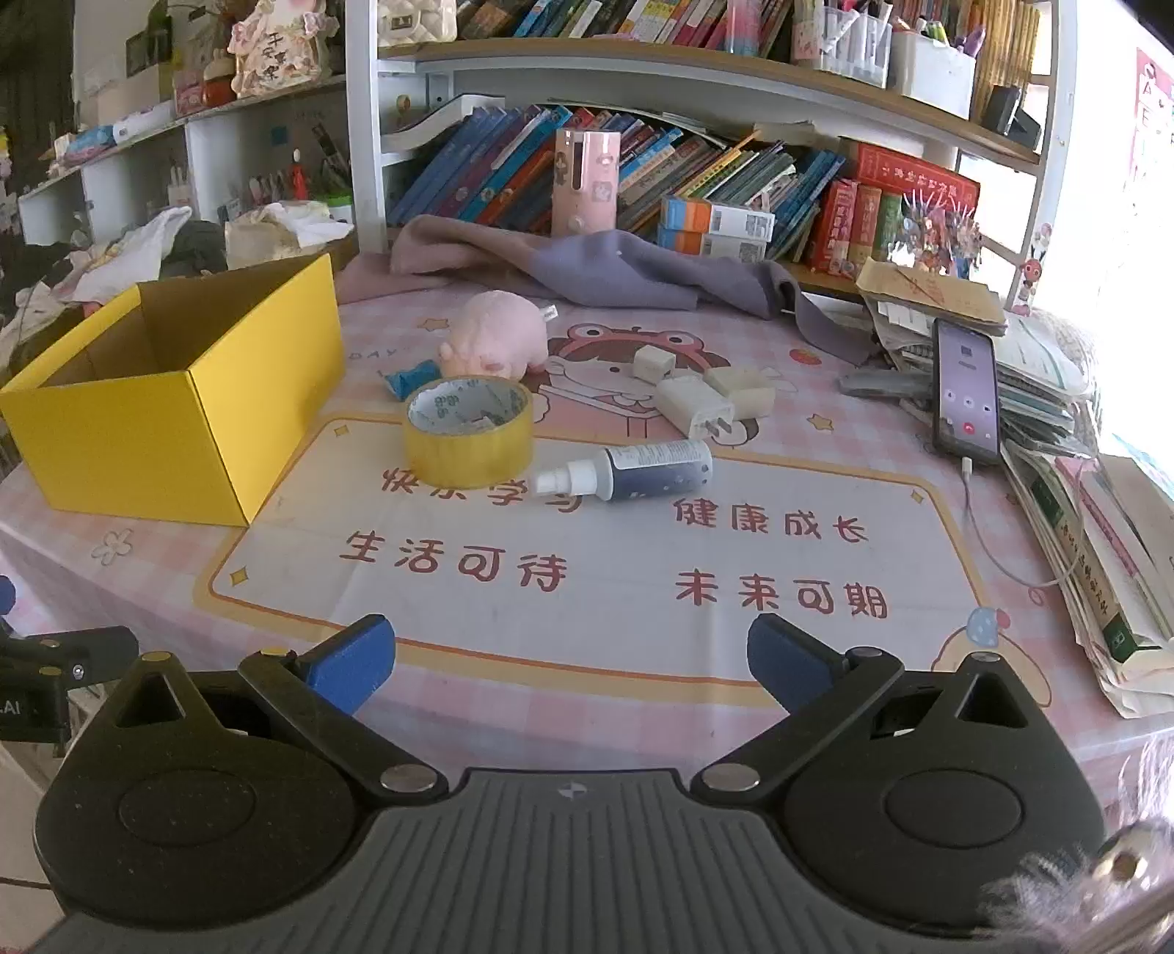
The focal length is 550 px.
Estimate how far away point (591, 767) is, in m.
0.219
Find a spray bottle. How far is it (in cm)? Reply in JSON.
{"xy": [624, 474], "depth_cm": 33.5}
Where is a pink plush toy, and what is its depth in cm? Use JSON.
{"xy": [496, 343], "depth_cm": 40.7}
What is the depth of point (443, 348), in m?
0.402
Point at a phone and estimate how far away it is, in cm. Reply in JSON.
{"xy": [967, 386], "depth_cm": 41.8}
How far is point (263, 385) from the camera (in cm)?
32.6
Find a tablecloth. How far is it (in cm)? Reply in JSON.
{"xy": [588, 588], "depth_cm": 29.8}
